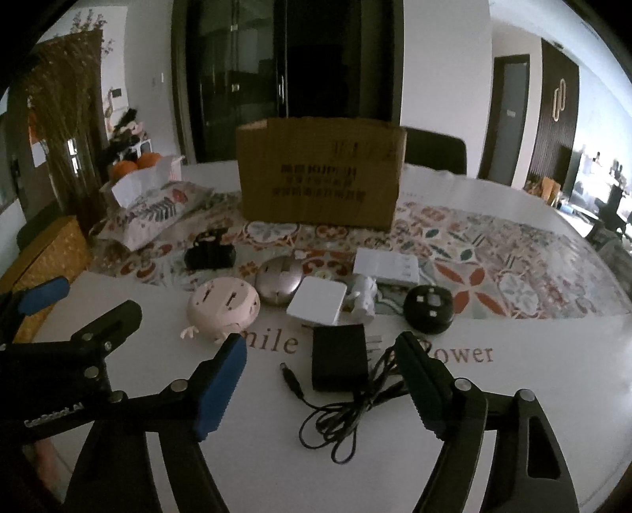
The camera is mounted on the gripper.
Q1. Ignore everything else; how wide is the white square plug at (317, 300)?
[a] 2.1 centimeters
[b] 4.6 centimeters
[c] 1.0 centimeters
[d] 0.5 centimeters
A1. [b]

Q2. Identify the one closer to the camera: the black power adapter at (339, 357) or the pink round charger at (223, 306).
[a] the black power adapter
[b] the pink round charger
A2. [a]

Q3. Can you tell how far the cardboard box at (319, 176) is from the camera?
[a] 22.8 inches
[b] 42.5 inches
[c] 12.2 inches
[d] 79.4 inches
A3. [c]

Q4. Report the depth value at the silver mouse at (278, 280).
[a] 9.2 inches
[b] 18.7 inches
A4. [a]

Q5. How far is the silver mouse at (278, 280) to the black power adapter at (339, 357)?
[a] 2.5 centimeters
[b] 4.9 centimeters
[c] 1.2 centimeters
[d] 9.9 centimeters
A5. [d]

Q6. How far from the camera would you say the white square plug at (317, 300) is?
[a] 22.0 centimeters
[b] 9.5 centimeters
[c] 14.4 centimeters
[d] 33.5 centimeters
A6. [a]

